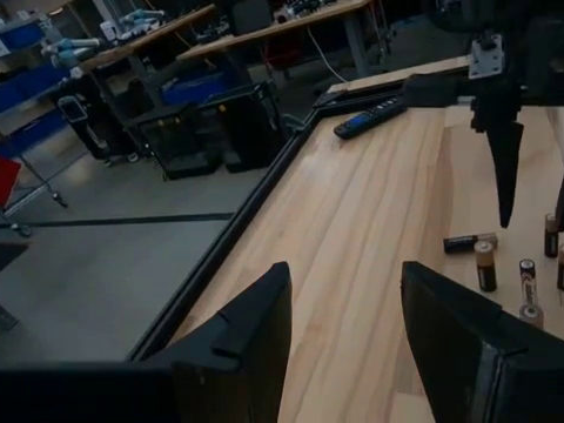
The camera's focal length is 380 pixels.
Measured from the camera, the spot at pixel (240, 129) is 259.2 cm away.
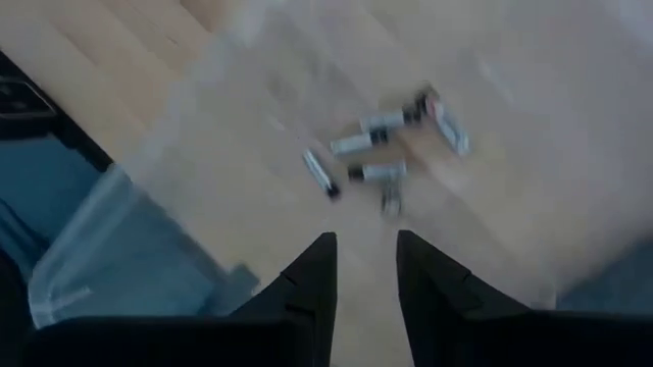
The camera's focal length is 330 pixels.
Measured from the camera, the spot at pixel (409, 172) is 25.1 cm away.
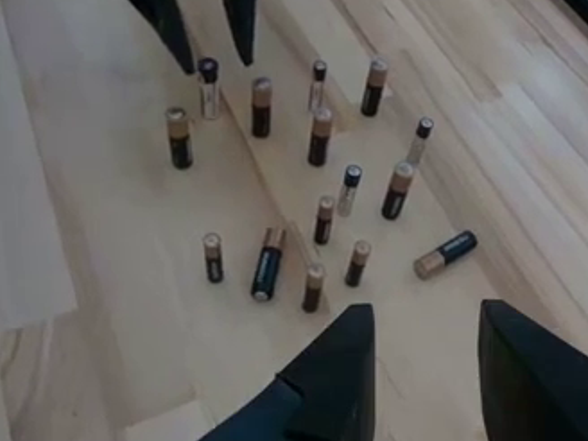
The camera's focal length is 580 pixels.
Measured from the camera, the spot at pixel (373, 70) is 43.2 cm away.
